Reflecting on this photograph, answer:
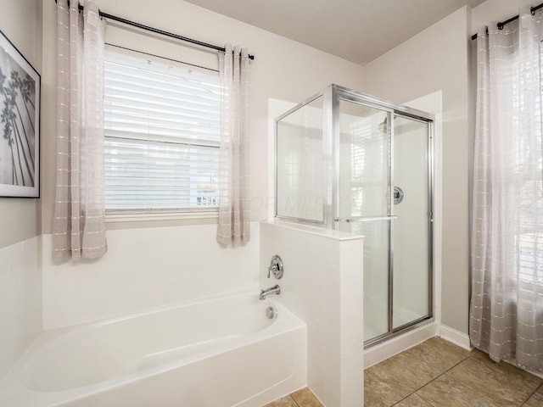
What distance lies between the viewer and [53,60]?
1.42 metres

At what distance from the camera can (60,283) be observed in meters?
1.46

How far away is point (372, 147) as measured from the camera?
5.66 feet

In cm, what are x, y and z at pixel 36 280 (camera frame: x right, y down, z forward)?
(-133, 43, 134)

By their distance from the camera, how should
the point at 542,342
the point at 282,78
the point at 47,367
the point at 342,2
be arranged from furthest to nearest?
the point at 282,78 > the point at 342,2 > the point at 542,342 > the point at 47,367

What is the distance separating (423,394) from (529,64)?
2.09 metres

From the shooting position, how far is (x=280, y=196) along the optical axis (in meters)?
2.09

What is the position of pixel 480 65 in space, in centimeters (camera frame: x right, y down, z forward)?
(147, -97, 168)

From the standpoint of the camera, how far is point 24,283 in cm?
121

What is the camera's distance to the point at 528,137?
4.83ft

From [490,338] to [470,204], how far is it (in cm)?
92

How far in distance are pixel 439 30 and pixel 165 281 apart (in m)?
2.95

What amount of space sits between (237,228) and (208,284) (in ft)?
1.66

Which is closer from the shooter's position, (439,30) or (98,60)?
(98,60)

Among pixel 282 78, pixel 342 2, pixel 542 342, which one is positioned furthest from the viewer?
pixel 282 78

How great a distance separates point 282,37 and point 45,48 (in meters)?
1.75

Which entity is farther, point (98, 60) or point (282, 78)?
point (282, 78)

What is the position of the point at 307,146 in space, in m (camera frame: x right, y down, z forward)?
(0.27, -0.43, 1.81)

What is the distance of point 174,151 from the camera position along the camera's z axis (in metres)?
1.76

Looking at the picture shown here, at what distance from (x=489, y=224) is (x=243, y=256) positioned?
5.94 feet

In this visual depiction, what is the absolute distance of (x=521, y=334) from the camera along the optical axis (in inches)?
58.5

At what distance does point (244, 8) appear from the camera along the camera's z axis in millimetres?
1852

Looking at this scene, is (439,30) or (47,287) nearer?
(47,287)
